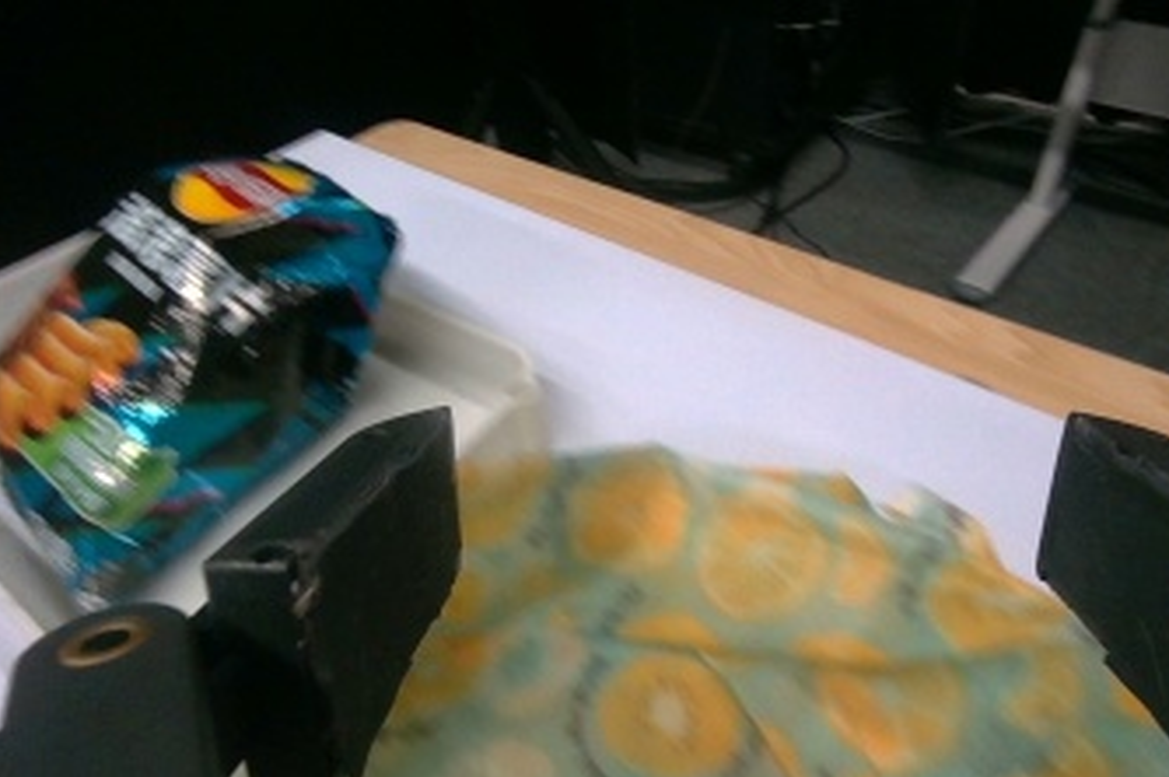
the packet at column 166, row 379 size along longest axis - 18 cm
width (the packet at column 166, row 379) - 12 cm
